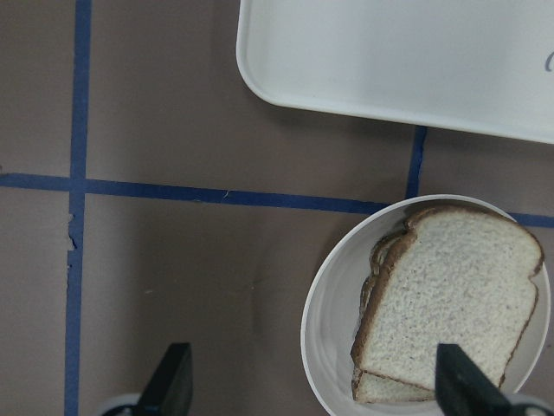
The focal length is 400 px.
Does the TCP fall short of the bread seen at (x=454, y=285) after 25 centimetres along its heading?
no
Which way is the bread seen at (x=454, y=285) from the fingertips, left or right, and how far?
right by 11.0 centimetres
